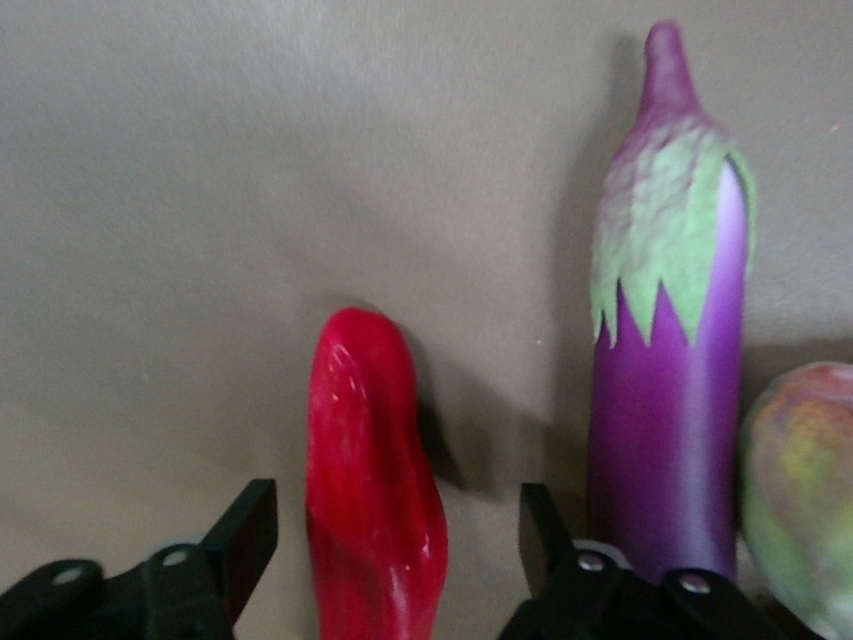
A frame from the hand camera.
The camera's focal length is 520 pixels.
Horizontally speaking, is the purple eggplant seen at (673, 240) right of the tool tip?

Yep.

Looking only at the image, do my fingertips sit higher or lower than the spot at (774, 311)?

Lower.

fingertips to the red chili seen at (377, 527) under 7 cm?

Yep.

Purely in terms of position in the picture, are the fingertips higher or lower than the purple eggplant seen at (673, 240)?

Lower.

